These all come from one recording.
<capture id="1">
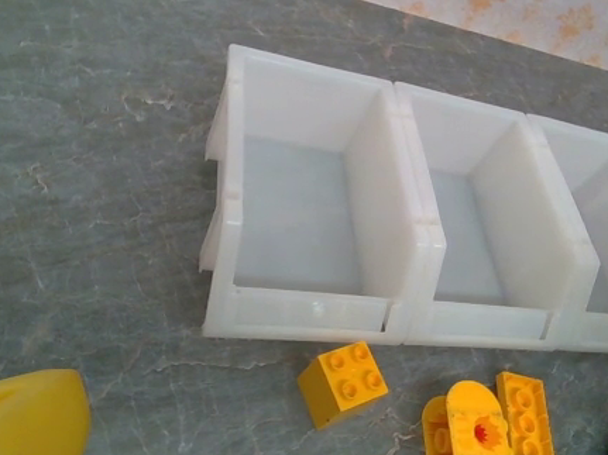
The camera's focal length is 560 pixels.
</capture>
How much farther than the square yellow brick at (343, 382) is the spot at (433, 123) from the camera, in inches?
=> 4.7 inches
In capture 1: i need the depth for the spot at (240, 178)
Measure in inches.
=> 12.0 inches
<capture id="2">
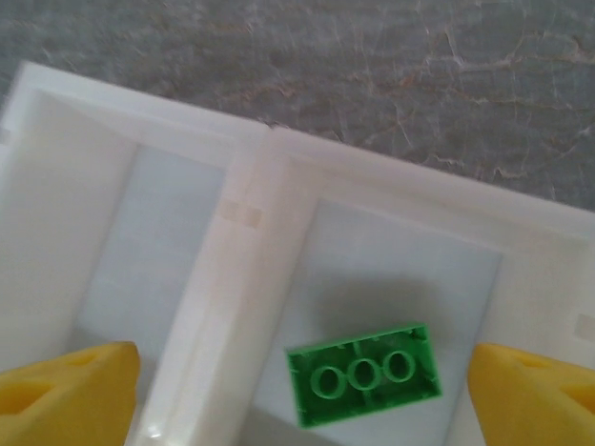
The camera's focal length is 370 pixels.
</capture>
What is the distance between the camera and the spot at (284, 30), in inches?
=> 9.0 inches
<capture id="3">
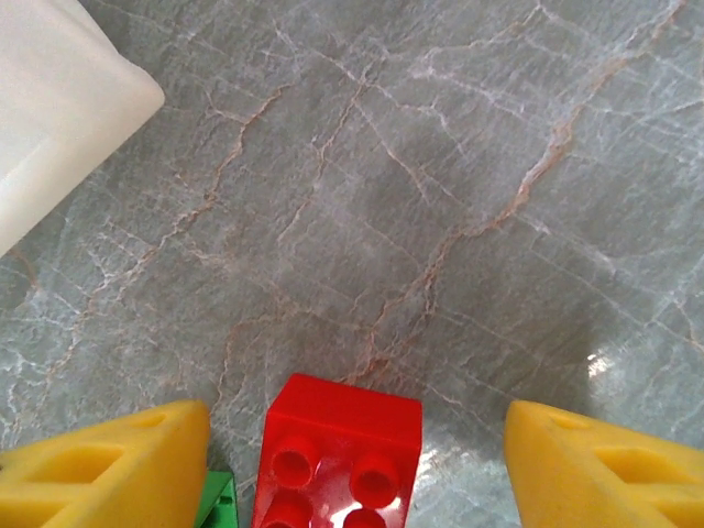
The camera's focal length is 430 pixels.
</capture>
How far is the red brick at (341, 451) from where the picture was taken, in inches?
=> 3.3 inches
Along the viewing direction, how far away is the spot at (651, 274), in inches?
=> 3.5 inches
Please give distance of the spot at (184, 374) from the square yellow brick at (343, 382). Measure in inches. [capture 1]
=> 3.5 inches
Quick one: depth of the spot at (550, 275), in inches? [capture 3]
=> 3.6 inches
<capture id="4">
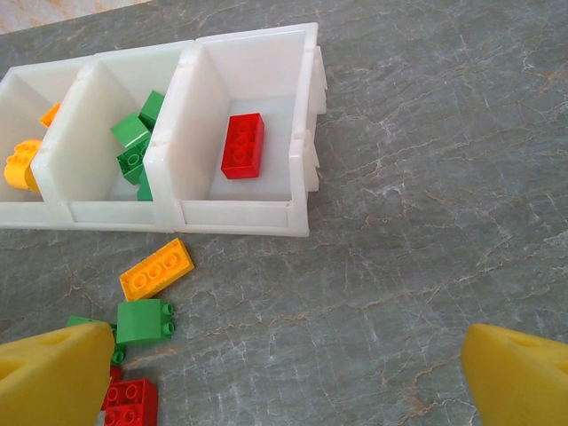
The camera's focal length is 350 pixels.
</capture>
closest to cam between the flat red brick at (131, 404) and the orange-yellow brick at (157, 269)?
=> the flat red brick
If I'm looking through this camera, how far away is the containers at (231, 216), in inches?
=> 11.1 inches
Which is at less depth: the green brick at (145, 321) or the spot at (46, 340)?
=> the spot at (46, 340)
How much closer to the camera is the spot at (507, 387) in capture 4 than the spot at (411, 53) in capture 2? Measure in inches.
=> 5.3 inches
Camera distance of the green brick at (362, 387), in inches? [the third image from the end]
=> 6.6 inches
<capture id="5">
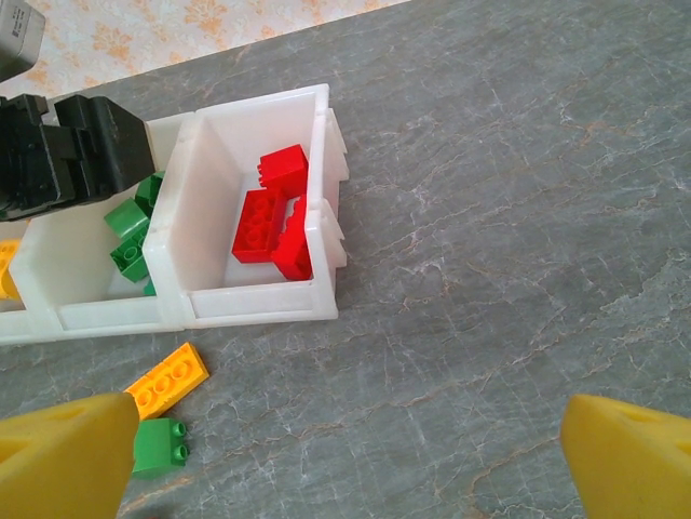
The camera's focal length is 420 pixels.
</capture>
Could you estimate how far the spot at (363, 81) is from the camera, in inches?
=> 17.8 inches
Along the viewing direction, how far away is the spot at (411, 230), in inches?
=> 13.4 inches
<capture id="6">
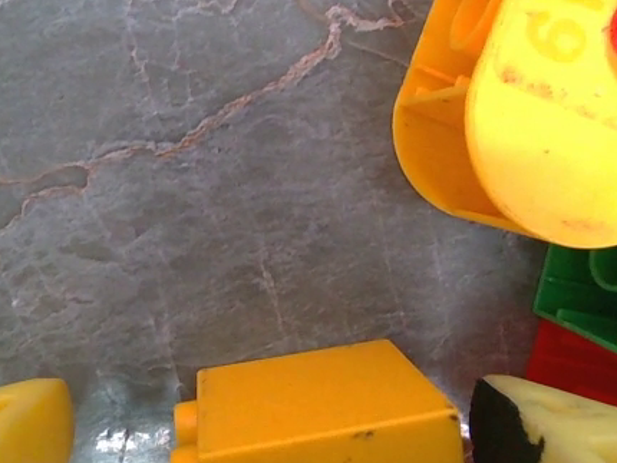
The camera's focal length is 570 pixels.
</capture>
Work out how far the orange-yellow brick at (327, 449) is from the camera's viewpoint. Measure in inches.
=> 3.1 inches
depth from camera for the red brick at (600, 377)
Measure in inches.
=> 4.1 inches
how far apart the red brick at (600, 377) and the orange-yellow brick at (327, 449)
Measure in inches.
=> 2.1 inches
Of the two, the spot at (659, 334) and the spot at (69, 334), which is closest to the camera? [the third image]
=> the spot at (659, 334)
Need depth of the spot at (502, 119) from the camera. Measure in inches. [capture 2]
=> 7.7 inches
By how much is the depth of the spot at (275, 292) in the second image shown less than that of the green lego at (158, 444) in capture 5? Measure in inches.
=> 4.1 inches
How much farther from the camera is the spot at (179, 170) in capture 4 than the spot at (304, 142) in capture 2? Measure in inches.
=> 6.2 inches
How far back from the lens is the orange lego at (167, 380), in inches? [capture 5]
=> 12.3 inches
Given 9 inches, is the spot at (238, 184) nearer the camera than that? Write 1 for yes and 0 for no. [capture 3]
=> 1
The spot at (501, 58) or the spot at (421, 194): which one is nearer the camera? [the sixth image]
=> the spot at (501, 58)
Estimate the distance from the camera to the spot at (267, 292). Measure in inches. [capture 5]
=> 11.3 inches
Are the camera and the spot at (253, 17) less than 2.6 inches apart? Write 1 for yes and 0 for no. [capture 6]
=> 0
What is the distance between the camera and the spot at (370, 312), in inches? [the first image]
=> 12.9 inches
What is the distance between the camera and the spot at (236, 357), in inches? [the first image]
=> 13.1 inches
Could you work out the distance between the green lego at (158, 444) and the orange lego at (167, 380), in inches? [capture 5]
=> 1.9 inches
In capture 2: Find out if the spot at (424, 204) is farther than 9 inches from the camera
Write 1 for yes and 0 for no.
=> 0
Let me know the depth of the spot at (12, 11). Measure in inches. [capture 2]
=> 10.8 inches
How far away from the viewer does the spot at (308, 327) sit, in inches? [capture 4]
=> 10.5 inches
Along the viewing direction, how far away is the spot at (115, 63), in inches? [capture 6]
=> 3.9 inches
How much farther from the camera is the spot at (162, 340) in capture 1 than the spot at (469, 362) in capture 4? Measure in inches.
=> 9.1 inches
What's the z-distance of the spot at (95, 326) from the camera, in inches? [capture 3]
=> 4.3 inches
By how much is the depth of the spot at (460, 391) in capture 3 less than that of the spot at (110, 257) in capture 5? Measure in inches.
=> 11.7 inches
